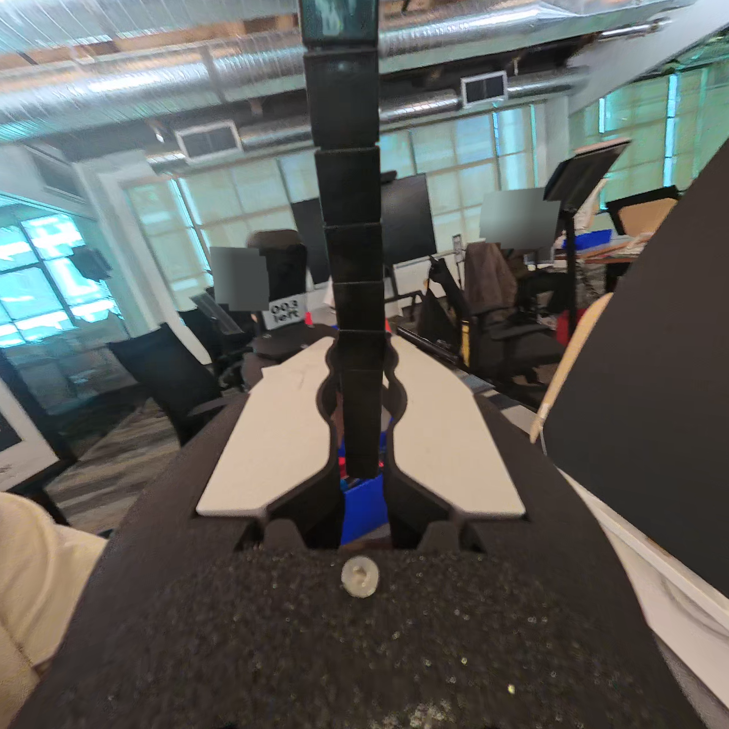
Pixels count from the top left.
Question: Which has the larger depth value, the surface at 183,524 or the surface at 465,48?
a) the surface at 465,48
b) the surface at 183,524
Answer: a

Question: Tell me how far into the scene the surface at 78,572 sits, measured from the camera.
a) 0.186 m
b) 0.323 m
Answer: b

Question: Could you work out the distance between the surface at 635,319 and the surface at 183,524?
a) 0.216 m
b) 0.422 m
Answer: b

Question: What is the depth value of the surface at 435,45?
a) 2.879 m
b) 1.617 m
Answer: a

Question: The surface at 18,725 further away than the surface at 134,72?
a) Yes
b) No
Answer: b

